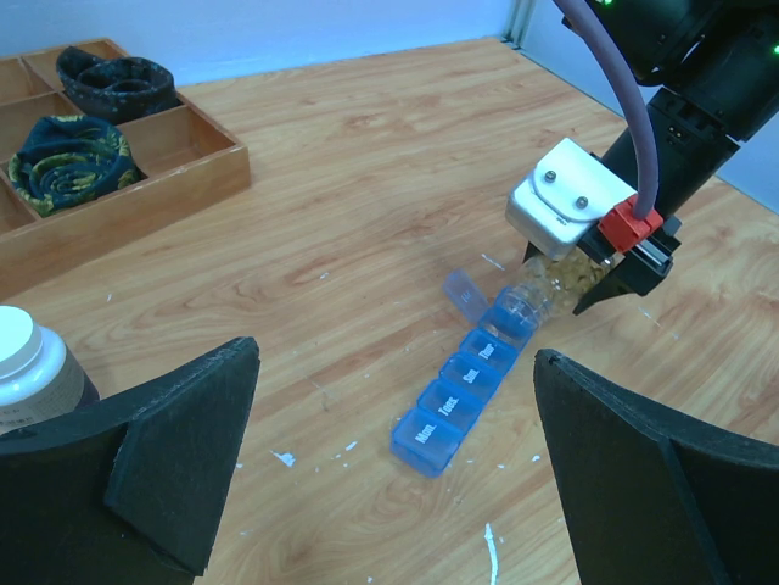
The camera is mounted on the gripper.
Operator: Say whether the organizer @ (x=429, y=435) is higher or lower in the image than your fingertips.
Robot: In the image, the organizer @ (x=429, y=435) appears lower than the fingertips.
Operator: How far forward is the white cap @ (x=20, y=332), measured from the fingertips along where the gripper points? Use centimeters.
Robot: 5.3 cm along the approach axis.
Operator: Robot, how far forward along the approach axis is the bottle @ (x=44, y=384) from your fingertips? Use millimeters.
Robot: 37 mm.
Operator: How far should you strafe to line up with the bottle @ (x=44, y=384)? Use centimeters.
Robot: Something like 18.5 cm to the left.
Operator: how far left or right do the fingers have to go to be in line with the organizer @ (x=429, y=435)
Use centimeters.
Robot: Best guess: 1.9 cm to the right.
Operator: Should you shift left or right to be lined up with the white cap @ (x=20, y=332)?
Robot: Left, that's it.
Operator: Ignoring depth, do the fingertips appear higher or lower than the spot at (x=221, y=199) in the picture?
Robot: In the picture, the fingertips appear lower than the spot at (x=221, y=199).
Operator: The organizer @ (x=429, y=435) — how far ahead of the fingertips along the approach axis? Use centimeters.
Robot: Still 4.1 cm.
